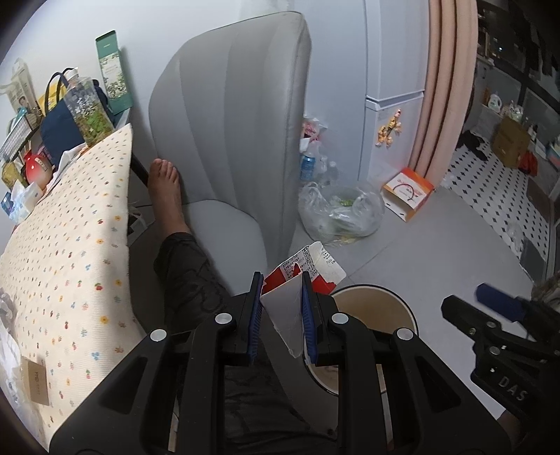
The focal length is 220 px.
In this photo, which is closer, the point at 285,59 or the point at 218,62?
the point at 285,59

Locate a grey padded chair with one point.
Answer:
(231, 116)

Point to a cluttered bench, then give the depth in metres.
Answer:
(124, 117), 0.493 metres

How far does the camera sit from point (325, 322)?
79mm

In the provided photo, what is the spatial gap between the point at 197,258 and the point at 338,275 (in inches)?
12.98

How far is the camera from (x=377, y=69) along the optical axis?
0.515m

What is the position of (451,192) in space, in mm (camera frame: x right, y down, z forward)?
(1102, -204, 1049)

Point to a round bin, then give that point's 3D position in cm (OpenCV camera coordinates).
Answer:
(392, 298), at (24.0, 15.7, 39.4)

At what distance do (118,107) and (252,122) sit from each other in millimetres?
671

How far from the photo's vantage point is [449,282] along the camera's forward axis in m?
0.745

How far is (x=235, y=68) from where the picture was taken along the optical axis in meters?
0.326

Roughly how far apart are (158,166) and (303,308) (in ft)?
1.676

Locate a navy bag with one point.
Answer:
(60,133)

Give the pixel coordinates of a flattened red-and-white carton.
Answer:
(308, 266)

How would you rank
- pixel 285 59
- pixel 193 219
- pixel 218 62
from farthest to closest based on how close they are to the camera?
1. pixel 193 219
2. pixel 218 62
3. pixel 285 59

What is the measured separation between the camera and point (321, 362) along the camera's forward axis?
0.214 feet

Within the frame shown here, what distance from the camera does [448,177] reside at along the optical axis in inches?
44.55

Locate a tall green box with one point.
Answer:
(114,70)

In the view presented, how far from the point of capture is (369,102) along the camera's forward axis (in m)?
0.630

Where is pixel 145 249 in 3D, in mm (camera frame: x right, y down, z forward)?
(-371, 70, 509)

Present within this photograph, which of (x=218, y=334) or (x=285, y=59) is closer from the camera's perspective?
(x=218, y=334)

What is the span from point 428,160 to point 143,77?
1436 millimetres

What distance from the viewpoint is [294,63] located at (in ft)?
0.711
